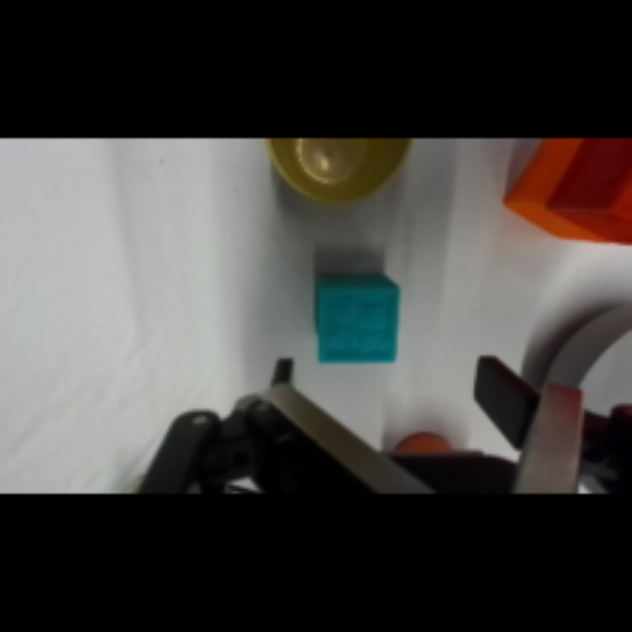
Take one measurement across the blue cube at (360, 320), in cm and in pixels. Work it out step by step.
True span ≈ 5.3 cm
Edge pixels: (320, 320), (396, 320)
Span in the image = 396 − 320 = 76 px
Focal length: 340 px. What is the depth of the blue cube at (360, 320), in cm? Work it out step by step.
Distance = focal length × true span ÷ span in the image = 340 × 5.3 ÷ 76 = 23.7 cm
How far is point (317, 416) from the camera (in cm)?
9.5
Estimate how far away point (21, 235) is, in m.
0.263
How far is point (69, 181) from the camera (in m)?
0.254
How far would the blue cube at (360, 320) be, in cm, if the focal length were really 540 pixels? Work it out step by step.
Distance = focal length × true span ÷ span in the image = 540 × 5.3 ÷ 76 = 37.7 cm
